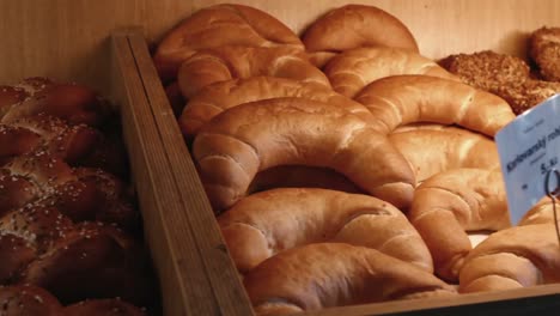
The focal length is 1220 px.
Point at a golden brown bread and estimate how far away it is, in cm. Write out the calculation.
Location: (298, 146)
Opposite edges: (193, 144), (406, 160)
Apparent span = √((406 − 193)² + (160 − 144)²) = 214 px
True span ≈ 15.0 cm
Distance from the camera = focal length × true span ÷ apparent span = 1220 × 15.0 ÷ 214 = 85.5 cm
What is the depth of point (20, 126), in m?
0.963
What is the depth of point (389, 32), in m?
1.123
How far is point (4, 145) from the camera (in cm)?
94.1
